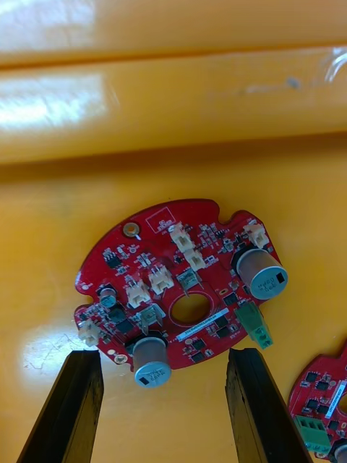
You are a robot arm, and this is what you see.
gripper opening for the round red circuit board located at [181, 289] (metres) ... 0.094
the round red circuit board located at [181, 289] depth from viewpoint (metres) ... 0.124
